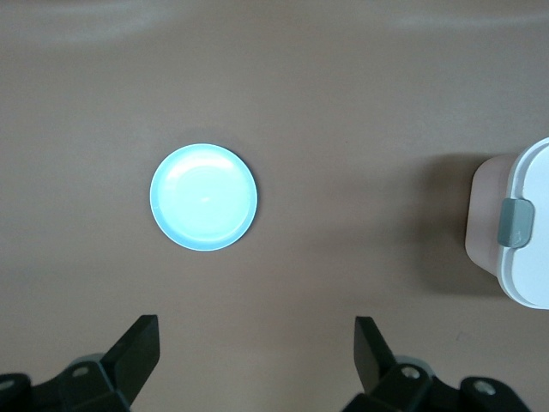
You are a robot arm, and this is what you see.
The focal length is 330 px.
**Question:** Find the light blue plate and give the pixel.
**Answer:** (203, 196)

